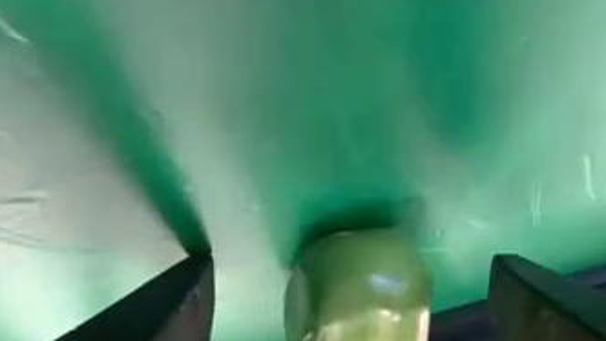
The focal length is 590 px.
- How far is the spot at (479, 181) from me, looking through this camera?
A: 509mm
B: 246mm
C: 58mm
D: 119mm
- D
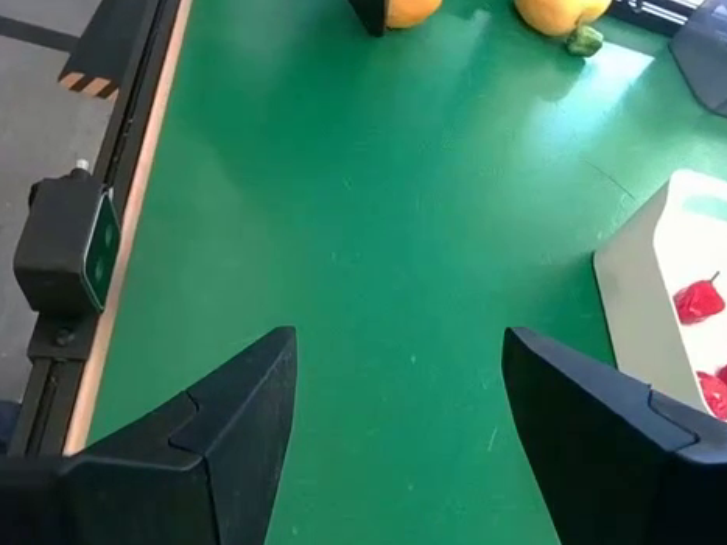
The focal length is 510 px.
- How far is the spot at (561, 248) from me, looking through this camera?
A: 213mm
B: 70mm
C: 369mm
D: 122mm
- C
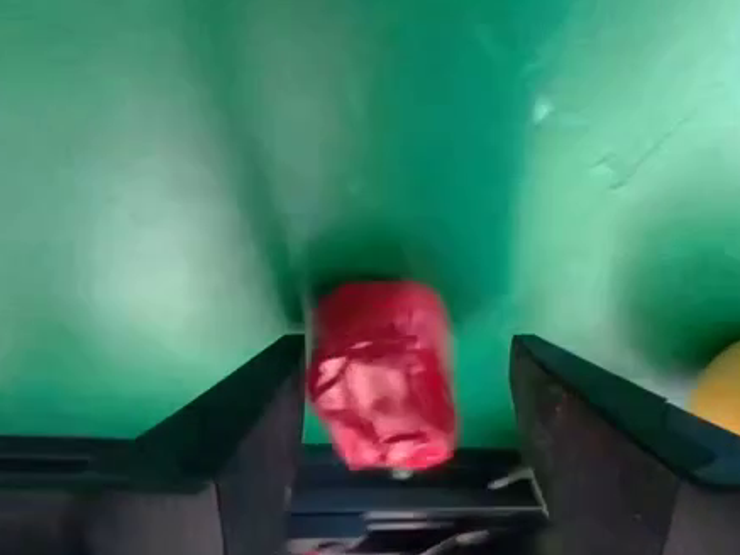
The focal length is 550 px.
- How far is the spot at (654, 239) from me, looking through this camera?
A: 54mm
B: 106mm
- B
